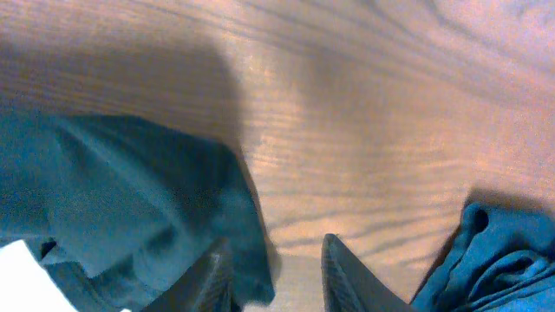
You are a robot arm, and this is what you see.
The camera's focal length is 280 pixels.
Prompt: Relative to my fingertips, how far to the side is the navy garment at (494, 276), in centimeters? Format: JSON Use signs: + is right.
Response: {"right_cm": 22.5}

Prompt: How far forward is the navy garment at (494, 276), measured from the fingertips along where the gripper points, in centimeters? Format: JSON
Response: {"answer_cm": 13.8}

